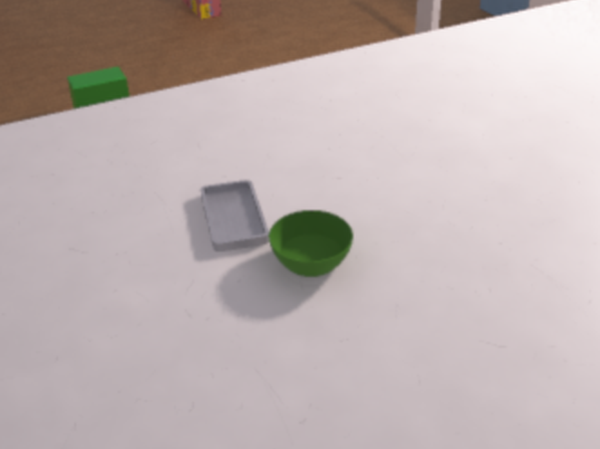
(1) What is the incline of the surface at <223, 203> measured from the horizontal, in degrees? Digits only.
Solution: 0
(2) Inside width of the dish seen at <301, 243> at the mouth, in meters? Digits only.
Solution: 0.088
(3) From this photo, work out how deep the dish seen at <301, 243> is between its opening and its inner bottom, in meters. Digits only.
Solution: 0.026
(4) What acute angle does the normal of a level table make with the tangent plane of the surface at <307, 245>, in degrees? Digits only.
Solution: 90
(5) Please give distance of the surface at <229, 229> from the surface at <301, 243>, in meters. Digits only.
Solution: 0.090
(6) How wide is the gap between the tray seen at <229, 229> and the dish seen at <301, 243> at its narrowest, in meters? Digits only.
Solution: 0.016
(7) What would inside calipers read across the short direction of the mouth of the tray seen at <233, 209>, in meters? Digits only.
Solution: 0.056
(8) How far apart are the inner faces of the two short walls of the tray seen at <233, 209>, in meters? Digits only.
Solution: 0.110
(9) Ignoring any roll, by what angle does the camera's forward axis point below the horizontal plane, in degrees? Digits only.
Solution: 37
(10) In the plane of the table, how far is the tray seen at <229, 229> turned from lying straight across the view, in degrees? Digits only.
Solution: 76
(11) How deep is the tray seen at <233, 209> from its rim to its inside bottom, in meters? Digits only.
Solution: 0.008
